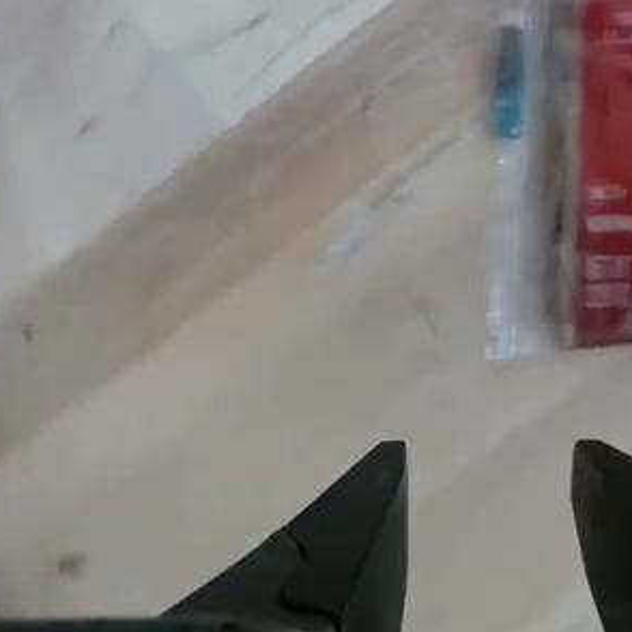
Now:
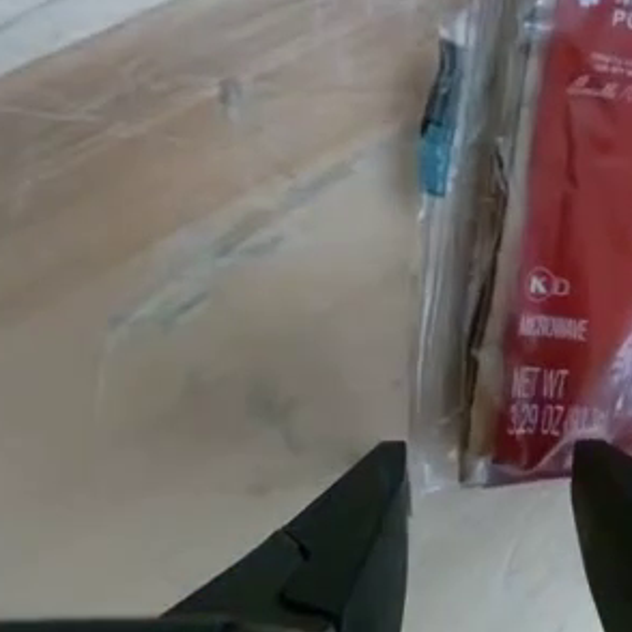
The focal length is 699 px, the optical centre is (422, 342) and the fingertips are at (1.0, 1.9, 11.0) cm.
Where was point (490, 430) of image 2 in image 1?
[572, 306]
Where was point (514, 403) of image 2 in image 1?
[590, 284]
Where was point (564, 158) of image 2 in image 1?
[602, 94]
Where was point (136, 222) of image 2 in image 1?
[322, 195]
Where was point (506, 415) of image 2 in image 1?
[583, 294]
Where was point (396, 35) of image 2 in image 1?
[476, 34]
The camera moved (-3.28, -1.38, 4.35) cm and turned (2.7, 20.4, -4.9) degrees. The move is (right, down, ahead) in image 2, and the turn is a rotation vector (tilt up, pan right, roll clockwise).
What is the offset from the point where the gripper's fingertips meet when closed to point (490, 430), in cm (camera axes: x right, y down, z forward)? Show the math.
In image 1: (572, 306)
Lens distortion: small
With the camera's turn undone = (572, 306) rotated by (-2.7, -20.4, 4.9) degrees = (321, 342)
Disparity in x = 321 - 490 = -169 px
Pixels from centre = 321 - 422 = -101 px
Depth = (focal length · move right - pixels from centre · move ahead) / disparity = (699 · (-3.28) - (-101) · 4.35) / (-169) = (-2292.72 - (-439.35)) / (-169) = -1853.37 / (-169) = 11.0 cm
Right of the camera = (x - centre x) · depth / focal length = (490 - 422) · 11.0 / 699 = 1.1 cm
Down from the camera = (y - centre y) · depth / focal length = (430 - 342) · 11.0 / 699 = 1.4 cm
Offset = (right, down, depth) - fingertips = (1.1, 1.4, 11.0) - (1.0, 1.9, 11.0) = (0.1, -0.5, 0.0) cm
Between the fingers? yes
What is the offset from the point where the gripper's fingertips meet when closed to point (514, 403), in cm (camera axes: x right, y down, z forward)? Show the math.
In image 1: (590, 284)
Lens distortion: small
With the camera's turn undone = (590, 284) rotated by (-2.7, -20.4, 4.9) degrees = (341, 322)
Disparity in x = 341 - 514 = -173 px
Pixels from centre = 341 - 422 = -81 px
Depth = (focal length · move right - pixels from centre · move ahead) / disparity = (699 · (-3.28) - (-81) · 4.35) / (-173) = (-2292.72 - (-352.35)) / (-173) = -1940.37 / (-173) = 11.2 cm
Right of the camera = (x - centre x) · depth / focal length = (514 - 422) · 11.2 / 699 = 1.5 cm
Down from the camera = (y - centre y) · depth / focal length = (403 - 342) · 11.2 / 699 = 1.0 cm
Offset = (right, down, depth) - fingertips = (1.5, 1.0, 11.2) - (1.0, 1.9, 11.0) = (0.5, -0.9, 0.2) cm
Between the fingers? maybe
